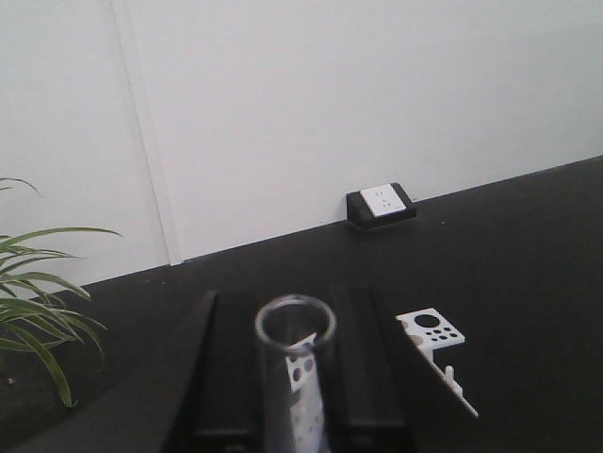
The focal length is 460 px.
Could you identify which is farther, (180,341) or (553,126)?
(553,126)

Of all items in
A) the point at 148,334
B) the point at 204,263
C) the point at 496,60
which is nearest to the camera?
the point at 148,334

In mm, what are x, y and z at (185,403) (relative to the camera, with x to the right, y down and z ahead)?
(-17, 31, 73)

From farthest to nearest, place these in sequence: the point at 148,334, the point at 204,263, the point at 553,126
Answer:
the point at 553,126, the point at 204,263, the point at 148,334

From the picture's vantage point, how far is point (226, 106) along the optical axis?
3.201 ft

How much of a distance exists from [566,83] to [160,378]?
1505 millimetres

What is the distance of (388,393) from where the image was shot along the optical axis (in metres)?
0.078

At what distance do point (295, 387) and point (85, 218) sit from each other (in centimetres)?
94.5

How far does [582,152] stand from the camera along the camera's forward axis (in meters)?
1.410

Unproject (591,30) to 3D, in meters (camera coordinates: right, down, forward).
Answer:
(0.823, -0.480, 1.280)

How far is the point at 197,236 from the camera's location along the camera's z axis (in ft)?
3.400

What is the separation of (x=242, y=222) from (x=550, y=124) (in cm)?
92.7

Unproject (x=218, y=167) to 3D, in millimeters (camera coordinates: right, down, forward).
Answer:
(-158, -83, 1008)

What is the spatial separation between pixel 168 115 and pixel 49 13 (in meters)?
0.262

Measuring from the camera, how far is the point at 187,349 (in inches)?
3.38

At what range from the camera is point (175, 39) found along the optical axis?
0.903 metres

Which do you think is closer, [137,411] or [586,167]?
[137,411]

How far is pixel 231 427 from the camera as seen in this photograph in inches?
2.90

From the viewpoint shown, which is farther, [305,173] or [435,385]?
[305,173]

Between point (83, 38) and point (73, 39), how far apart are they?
0.017 m

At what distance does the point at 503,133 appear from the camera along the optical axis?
1.274 metres

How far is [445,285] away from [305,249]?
1.028 ft

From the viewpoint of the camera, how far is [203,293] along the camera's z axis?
2.935 ft
